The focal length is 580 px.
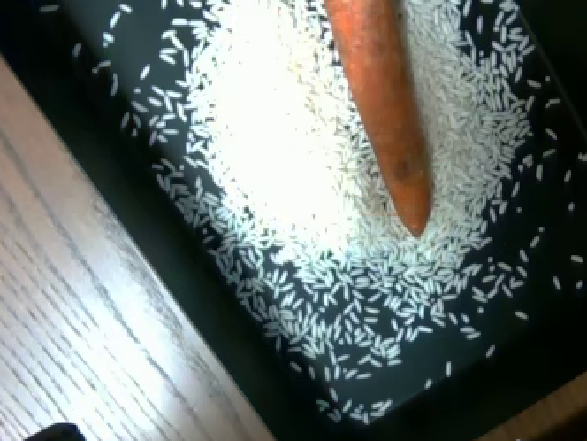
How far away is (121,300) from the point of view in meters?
0.258

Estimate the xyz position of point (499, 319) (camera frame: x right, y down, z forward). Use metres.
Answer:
(0.093, 0.045, 0.249)

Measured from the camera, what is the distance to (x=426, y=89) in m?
0.238

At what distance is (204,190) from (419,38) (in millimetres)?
109

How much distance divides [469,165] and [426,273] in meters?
0.050

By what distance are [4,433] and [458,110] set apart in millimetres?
247

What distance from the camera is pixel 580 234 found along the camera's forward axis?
0.243m

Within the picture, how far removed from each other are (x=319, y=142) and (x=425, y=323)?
0.092m

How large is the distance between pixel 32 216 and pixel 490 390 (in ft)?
0.684

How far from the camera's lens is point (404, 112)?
0.224 meters

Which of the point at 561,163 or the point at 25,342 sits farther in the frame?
the point at 25,342

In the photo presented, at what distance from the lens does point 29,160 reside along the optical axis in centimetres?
25.1

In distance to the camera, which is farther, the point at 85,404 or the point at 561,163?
the point at 85,404

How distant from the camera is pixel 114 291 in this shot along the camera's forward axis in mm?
258

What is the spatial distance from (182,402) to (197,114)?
0.128m

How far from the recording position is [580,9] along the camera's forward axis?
8.15 inches

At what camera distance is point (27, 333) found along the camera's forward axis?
262mm

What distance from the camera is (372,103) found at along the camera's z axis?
22.3cm

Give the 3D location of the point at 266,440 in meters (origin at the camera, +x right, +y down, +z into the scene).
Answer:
(-0.012, 0.102, 0.265)

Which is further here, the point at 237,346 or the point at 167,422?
the point at 167,422

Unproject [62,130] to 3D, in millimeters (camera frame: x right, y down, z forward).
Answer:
(-82, -32, 219)
